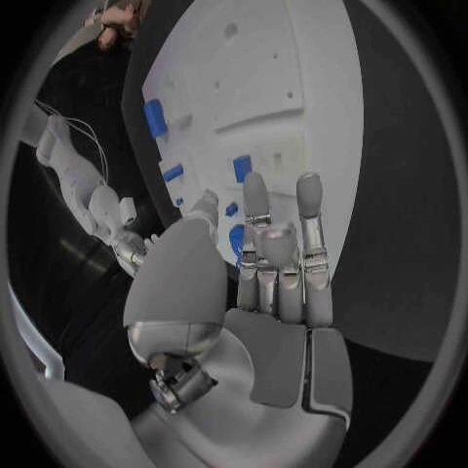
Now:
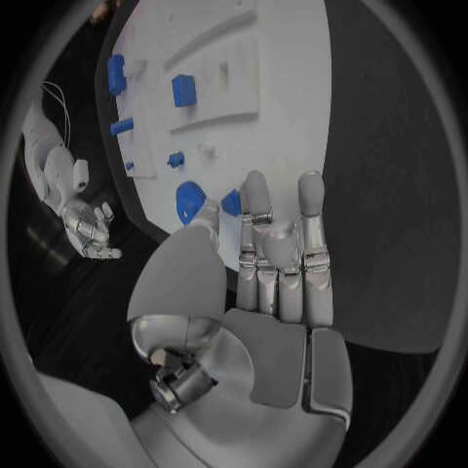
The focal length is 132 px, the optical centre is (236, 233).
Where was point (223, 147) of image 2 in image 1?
[274, 210]
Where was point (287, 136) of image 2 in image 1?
[322, 211]
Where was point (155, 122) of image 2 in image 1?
[206, 173]
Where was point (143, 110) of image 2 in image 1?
[192, 160]
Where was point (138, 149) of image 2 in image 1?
[189, 191]
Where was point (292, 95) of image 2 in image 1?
[328, 182]
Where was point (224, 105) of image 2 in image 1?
[277, 185]
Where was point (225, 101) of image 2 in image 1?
[278, 182]
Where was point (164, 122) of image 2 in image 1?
[217, 177]
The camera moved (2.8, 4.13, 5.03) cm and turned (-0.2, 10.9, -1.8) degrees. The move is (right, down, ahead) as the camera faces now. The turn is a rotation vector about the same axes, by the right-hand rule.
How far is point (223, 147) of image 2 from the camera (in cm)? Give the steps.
Same point in image 1: (274, 210)
Lens distortion: too large to triangulate
Estimated depth ≈ 11.2 cm
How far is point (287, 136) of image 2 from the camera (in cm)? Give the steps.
Same point in image 1: (322, 211)
Lens distortion: too large to triangulate
Estimated depth ≈ 8.5 cm
